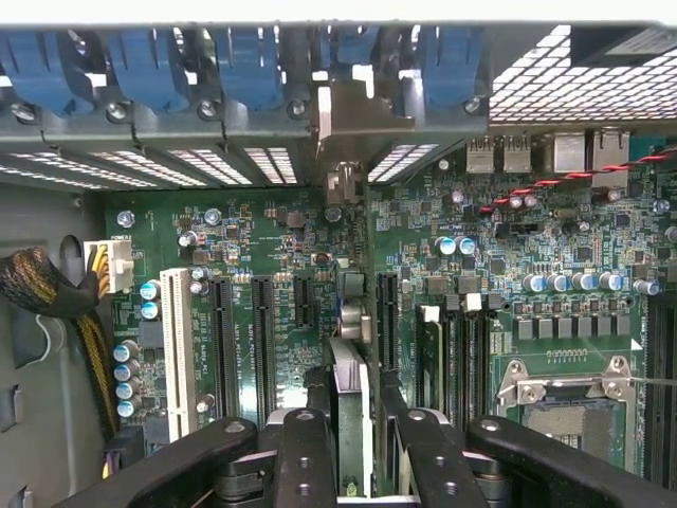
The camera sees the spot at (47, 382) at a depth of 166 millimeters.
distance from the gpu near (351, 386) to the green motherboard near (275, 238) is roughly 98 millimeters
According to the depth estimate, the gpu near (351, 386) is 129 millimeters from the camera.
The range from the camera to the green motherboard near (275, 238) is 206 millimeters.
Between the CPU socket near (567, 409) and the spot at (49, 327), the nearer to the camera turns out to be the spot at (49, 327).
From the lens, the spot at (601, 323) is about 211 millimeters away.
